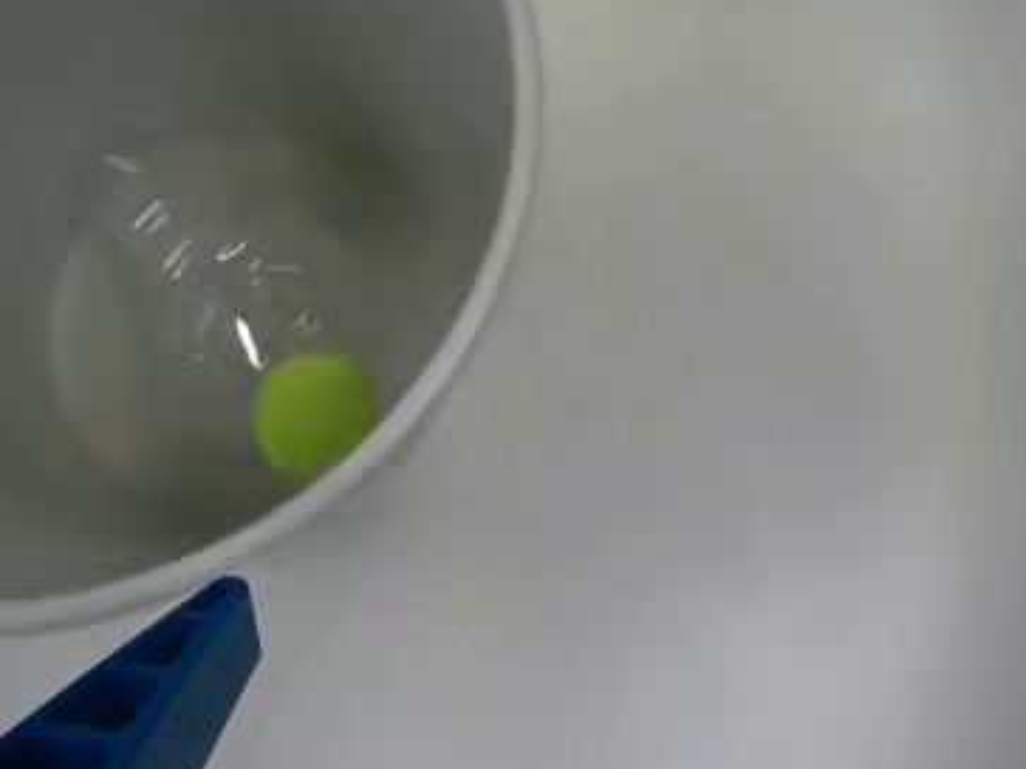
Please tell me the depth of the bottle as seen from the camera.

43.8cm.

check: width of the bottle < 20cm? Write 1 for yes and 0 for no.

1

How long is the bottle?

13.9cm.

